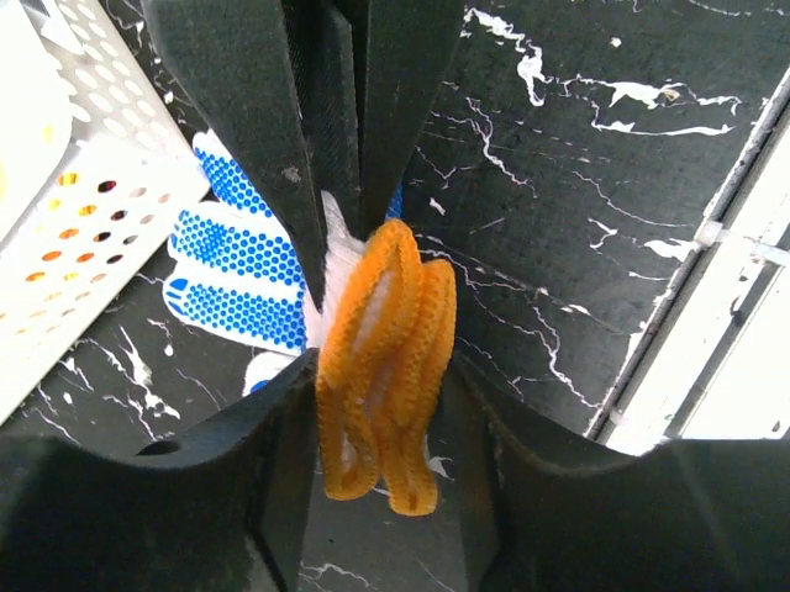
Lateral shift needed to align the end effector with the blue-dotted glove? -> Left 6.9 cm
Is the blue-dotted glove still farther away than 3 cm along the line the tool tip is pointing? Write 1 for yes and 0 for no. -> 1
